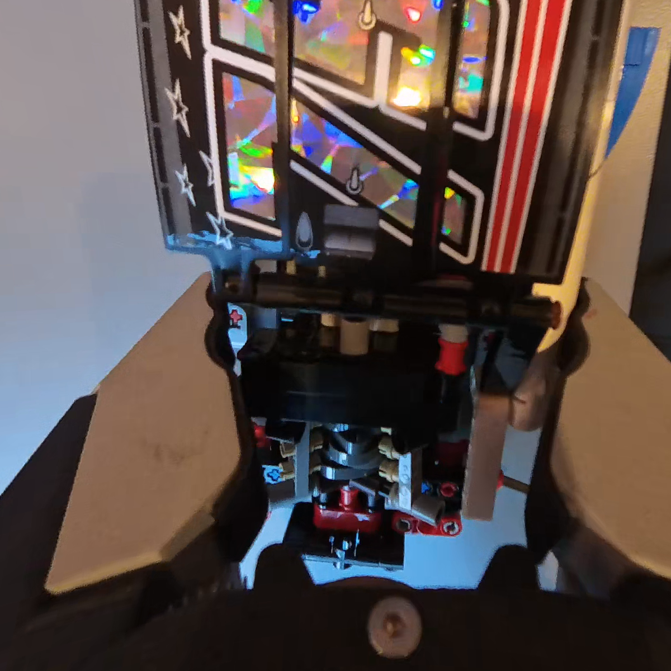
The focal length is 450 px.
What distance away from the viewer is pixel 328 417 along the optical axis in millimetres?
114

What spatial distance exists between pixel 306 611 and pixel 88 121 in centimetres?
15.1

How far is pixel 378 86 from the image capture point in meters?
0.069

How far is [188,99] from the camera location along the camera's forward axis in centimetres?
7.6

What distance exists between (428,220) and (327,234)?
0.018 metres

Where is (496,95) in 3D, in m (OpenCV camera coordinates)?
(0.026, -0.038, 0.067)

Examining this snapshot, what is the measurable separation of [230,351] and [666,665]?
95mm

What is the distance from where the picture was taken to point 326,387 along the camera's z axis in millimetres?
110

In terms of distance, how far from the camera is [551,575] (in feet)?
0.612

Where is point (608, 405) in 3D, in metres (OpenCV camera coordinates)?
(0.051, 0.013, 0.077)

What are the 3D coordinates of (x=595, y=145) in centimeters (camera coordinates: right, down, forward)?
(4.4, -3.2, 6.8)

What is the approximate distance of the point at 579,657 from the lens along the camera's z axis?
0.046 meters

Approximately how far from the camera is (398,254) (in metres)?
0.080

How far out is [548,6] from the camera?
6.1 centimetres

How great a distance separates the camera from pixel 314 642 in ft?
0.168
